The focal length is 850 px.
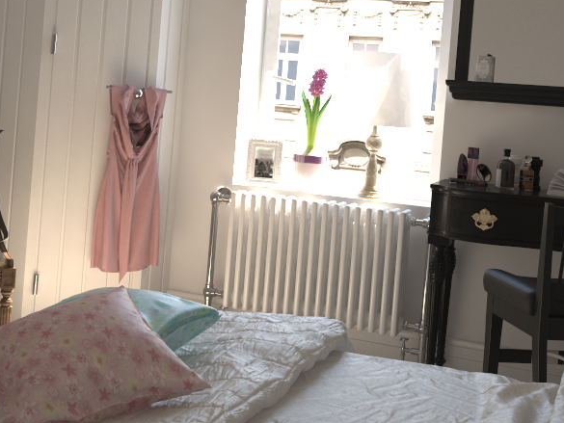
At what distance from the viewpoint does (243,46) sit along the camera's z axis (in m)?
3.91

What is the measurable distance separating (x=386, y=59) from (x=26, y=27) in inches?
61.1

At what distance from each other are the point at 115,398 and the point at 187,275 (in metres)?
2.57

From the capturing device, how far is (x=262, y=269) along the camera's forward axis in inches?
151

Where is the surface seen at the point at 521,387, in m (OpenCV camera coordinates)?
(0.52, 0.38, 1.93)

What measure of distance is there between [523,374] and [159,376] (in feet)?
7.84

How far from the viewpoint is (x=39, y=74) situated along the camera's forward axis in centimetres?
353

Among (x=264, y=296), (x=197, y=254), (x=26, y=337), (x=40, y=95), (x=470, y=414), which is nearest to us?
(x=26, y=337)

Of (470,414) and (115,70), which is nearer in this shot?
(470,414)

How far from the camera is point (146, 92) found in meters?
3.71

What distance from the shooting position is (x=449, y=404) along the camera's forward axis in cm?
187

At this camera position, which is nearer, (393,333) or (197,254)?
(393,333)

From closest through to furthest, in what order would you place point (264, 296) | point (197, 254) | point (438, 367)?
1. point (438, 367)
2. point (264, 296)
3. point (197, 254)

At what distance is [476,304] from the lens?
12.0 feet

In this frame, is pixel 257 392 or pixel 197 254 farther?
pixel 197 254

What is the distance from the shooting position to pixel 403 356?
12.1 ft

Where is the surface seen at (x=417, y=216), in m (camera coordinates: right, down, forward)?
(0.58, 0.02, 3.71)

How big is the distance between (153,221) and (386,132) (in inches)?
45.2

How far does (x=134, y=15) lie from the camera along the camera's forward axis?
3666 mm

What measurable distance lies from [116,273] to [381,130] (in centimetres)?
138

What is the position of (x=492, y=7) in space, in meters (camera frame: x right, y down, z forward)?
(0.88, -0.85, 3.51)

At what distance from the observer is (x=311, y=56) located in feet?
13.3

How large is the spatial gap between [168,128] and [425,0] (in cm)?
133
